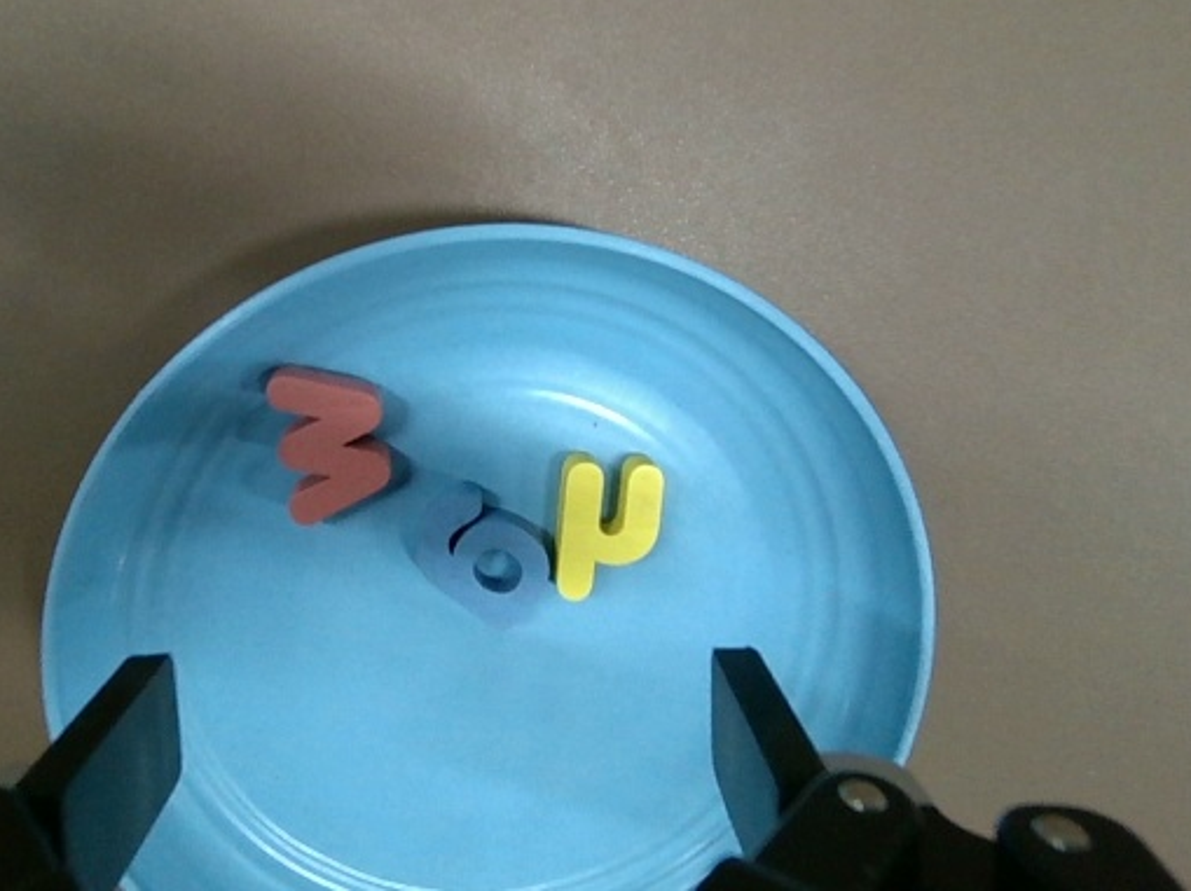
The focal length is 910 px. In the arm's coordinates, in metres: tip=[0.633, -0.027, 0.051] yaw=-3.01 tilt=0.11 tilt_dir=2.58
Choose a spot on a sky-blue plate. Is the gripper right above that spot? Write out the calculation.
Sky-blue plate: at (389, 740)
Going straight down, the gripper lands at: (441, 558)
Offset right in the picture ≈ -0.014 m
Offset up in the picture ≈ -0.049 m
Picture right, in the arm's axes = (cos(yaw), sin(yaw)) = (cos(-3.01), sin(-3.01)) = (-0.991, -0.131)
Picture up, in the arm's axes = (-sin(yaw), cos(yaw)) = (0.131, -0.991)
Move = offset right · picture right + offset up · picture up = -0.014 · (-0.991, -0.131) + (-0.049) · (0.131, -0.991) = (0.007, 0.050) m
New position = tip + move = (0.633, -0.027) + (0.007, 0.050) = (0.640, 0.023) m
Length of the move = √(0.007² + 0.050²) = 0.050 m
Lined up (within 0.02 m)? 0.050 ≥ 0.02, so no
